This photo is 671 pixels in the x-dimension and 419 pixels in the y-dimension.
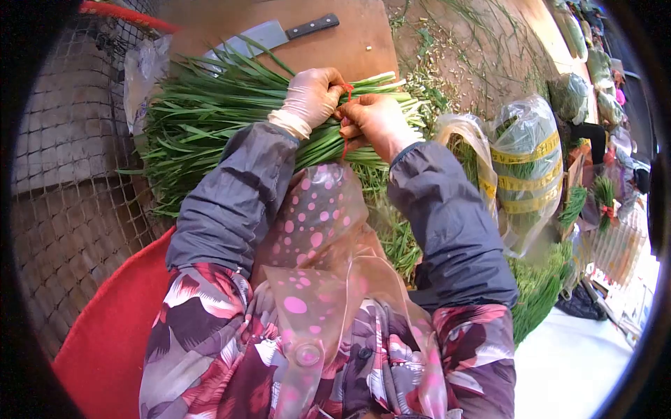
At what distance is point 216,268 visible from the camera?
0.573 feet

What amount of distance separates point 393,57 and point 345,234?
0.351m

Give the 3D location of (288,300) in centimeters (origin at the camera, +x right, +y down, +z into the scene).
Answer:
(-4.8, 9.0, 19.2)

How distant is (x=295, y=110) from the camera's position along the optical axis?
9.08 inches

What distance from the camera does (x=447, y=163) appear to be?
0.217 metres

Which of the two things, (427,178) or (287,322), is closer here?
(287,322)

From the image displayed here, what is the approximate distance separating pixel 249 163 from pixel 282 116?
0.239 feet

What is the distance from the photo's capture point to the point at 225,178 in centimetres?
20.4

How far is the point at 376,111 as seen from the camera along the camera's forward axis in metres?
0.231

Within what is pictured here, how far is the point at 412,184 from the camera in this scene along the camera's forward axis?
0.658 feet

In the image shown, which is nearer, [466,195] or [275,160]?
[466,195]

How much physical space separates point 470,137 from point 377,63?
16.52 inches

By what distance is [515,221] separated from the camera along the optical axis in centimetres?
72.5

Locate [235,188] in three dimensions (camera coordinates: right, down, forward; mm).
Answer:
(-107, -21, 208)

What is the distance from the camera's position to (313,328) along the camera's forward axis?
0.542 ft

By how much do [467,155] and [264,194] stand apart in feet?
2.564

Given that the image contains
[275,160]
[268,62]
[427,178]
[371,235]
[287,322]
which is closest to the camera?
[287,322]

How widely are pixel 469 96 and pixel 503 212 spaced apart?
0.550 metres

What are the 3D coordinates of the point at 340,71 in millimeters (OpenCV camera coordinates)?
(5, -249, 332)

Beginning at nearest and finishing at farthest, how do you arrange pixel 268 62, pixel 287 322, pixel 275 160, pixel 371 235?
pixel 287 322
pixel 275 160
pixel 268 62
pixel 371 235

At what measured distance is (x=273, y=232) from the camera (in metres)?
0.317

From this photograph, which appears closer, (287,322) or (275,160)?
(287,322)

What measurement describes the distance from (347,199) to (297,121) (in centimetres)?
13.2
